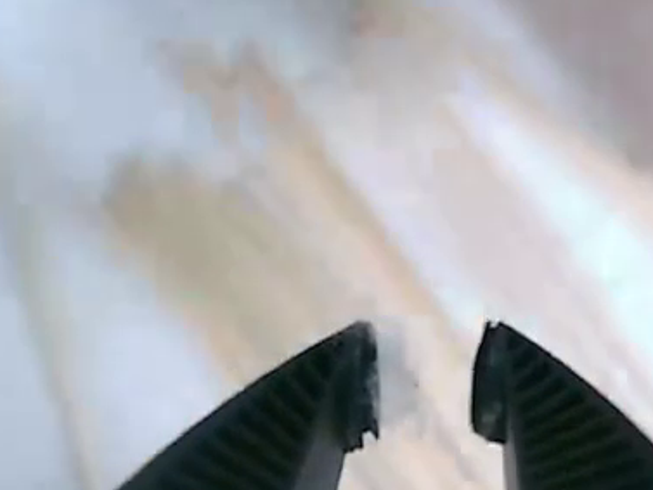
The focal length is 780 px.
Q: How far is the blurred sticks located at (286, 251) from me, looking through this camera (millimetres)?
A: around 243 mm
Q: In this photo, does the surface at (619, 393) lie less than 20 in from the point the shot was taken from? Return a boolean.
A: true
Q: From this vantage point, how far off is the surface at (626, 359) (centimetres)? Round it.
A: around 25 cm
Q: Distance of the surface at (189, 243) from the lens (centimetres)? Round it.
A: around 24 cm
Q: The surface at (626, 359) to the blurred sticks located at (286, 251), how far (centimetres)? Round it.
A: around 12 cm
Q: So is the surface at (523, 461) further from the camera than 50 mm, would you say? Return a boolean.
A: true
